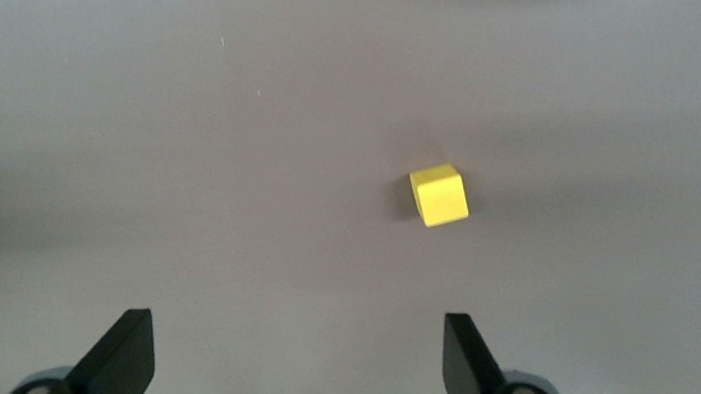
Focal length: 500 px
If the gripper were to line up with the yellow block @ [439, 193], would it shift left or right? right
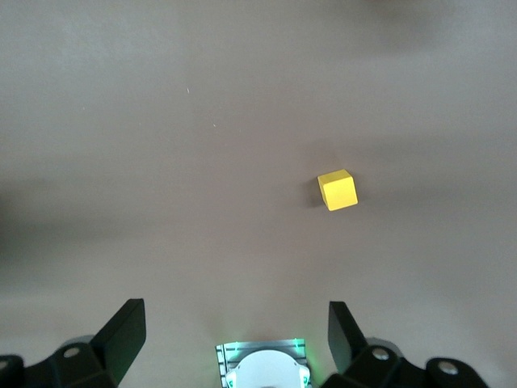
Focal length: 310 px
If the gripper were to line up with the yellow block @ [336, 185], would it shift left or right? right
